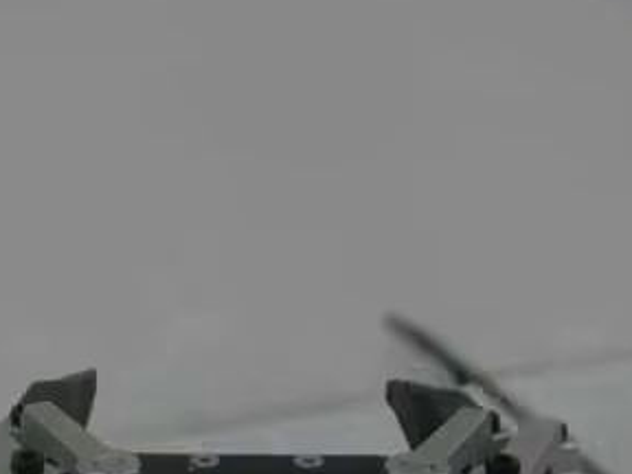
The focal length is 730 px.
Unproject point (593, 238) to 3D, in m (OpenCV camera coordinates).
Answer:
(0.204, 0.000, 0.581)

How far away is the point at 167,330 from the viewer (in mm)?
509

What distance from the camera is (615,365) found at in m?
0.598

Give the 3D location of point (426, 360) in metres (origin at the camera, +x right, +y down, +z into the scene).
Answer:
(0.082, 0.095, 0.576)

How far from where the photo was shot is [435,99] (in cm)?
51.0

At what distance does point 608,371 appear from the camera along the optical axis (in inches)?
23.15

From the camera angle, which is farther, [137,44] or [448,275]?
[448,275]

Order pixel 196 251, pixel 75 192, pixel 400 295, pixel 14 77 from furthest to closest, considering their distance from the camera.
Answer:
pixel 400 295
pixel 196 251
pixel 75 192
pixel 14 77

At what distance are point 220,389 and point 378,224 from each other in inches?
6.57

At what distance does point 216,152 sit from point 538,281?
0.883 feet

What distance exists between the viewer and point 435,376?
0.582 m

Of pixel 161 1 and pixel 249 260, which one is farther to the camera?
pixel 249 260

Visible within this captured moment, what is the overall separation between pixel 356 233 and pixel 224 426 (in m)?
0.171

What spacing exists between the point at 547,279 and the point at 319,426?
0.207 m

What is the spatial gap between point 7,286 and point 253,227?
17.3cm

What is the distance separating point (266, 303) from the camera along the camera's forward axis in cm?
52.3

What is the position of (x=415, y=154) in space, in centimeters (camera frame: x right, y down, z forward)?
(6.7, -5.7, 51.9)

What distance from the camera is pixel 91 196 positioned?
463 mm

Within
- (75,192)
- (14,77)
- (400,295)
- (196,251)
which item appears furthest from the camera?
(400,295)

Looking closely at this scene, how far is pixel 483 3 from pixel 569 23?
2.58 inches

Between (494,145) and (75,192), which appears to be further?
(494,145)

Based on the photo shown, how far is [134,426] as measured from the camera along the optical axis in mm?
526

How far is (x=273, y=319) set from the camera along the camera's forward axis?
1.734ft
